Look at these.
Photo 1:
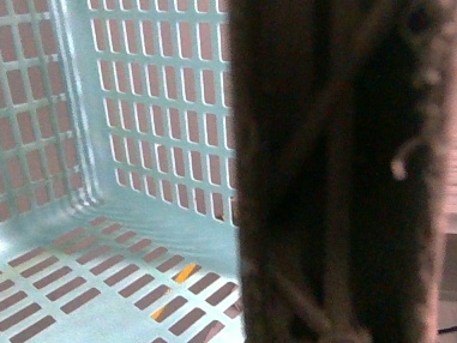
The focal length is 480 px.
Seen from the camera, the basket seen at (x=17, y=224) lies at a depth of 32.9 cm.
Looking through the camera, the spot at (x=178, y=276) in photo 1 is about 29.8 cm away.
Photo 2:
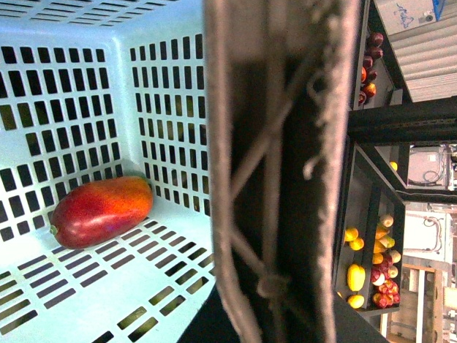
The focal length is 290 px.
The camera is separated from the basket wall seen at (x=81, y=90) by 28.4 cm.
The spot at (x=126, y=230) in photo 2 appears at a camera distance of 31.2 cm.
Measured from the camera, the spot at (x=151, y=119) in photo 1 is 31.7 cm away.
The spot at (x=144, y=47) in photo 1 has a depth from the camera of 29.5 cm.
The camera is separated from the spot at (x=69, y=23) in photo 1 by 31.8 cm.
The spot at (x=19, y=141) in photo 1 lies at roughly 31.5 cm from the camera.
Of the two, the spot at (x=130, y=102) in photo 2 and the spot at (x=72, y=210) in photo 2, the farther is the spot at (x=130, y=102) in photo 2.
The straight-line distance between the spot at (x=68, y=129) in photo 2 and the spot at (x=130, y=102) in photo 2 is 7.0 cm.
